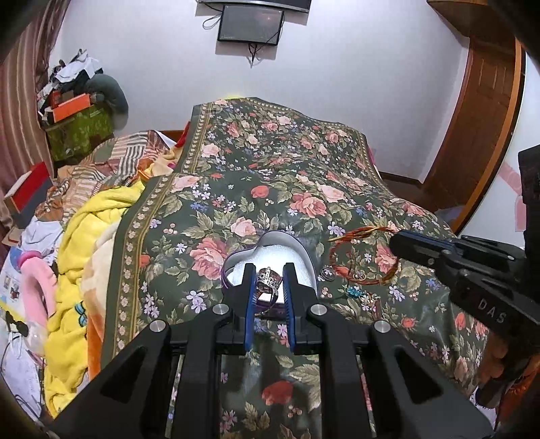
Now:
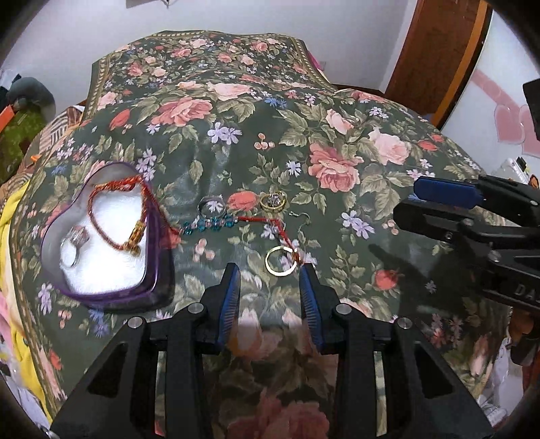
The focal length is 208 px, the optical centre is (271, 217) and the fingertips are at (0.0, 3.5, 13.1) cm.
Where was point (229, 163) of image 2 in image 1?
[336, 248]
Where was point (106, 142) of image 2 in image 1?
[249, 205]
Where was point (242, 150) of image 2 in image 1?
[343, 241]
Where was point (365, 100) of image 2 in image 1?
[411, 214]
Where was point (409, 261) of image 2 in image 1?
[422, 314]
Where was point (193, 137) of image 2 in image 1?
[319, 228]
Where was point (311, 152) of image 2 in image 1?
[377, 249]
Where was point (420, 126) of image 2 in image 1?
[442, 235]
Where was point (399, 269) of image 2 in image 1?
[416, 318]
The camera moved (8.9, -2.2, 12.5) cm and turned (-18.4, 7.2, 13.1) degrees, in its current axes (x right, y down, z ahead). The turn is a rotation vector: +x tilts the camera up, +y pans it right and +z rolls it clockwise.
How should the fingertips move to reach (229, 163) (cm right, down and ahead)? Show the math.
In image 1: (336, 248)
Lens distortion: too large to triangulate
Depth ≈ 16.3 cm
Right of the camera ≈ -3.4 cm
Down from the camera ≈ -4.4 cm
Offset = (right, down, depth) − fingertips = (-3.4, -4.4, 16.3) − (0.0, 3.5, 13.1) = (-3.4, -7.9, 3.2) cm
Would the fingertips close on that exact spot? no
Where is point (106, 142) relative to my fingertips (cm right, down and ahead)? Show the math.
In image 1: (249, 205)
Lens distortion: too large to triangulate
Depth ≈ 15.5 cm
Right of the camera ≈ -17.2 cm
Down from the camera ≈ -7.8 cm
Offset = (right, down, depth) − fingertips = (-17.2, -7.8, 15.5) − (0.0, 3.5, 13.1) = (-17.2, -11.3, 2.4) cm
Would the fingertips close on that exact spot? no
